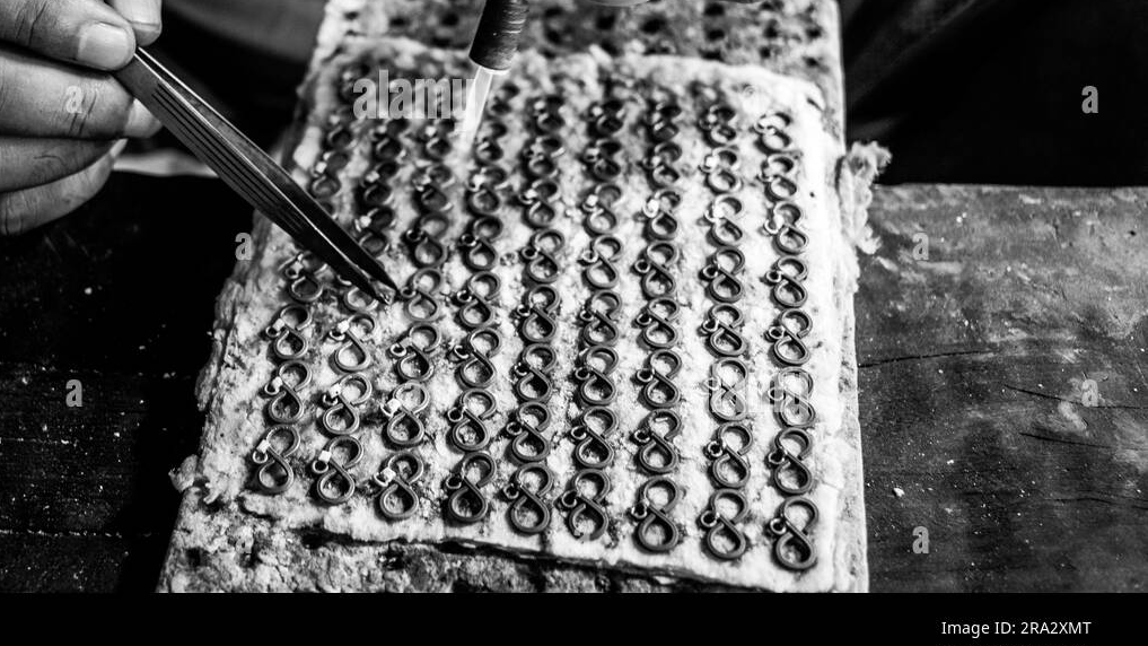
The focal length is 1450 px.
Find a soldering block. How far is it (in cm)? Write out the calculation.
Location: (491, 335)
Edge pixels: (163, 582), (838, 112)
Apparent size = √((838 − 163)² + (582 − 112)²) = 823 px
Physical size ≈ 22.1 cm
Depth = focal length × physical size ÷ apparent size = 1450 × 22.1 ÷ 823 = 38.9 cm
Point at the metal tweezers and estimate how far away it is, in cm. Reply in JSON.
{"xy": [213, 138], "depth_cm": 38.7}
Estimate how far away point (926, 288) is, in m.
0.417
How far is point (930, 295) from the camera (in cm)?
41.5
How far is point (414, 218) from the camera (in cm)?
42.0
